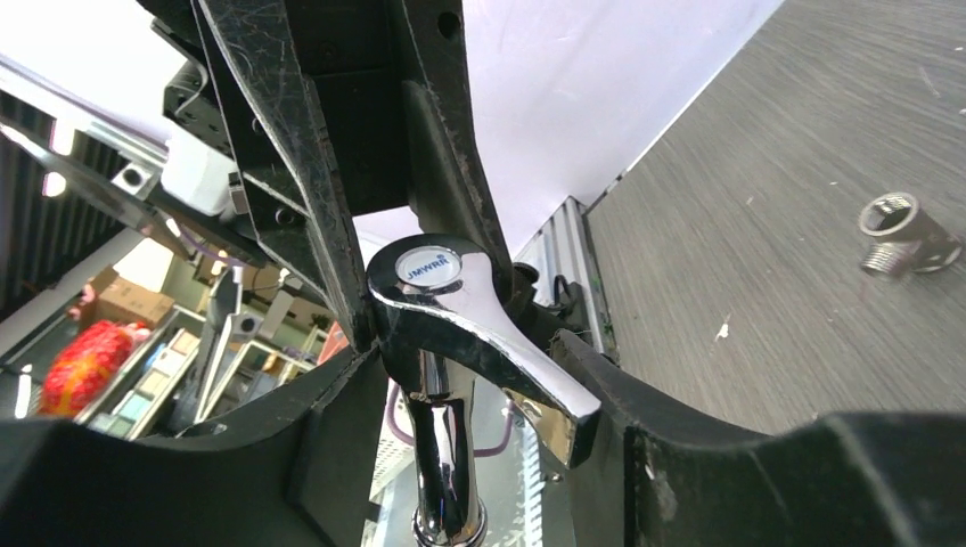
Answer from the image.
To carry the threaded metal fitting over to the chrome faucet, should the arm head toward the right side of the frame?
no
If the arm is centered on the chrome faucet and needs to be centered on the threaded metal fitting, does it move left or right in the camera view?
right
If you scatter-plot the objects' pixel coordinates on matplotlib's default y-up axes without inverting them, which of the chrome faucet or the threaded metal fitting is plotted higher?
the chrome faucet
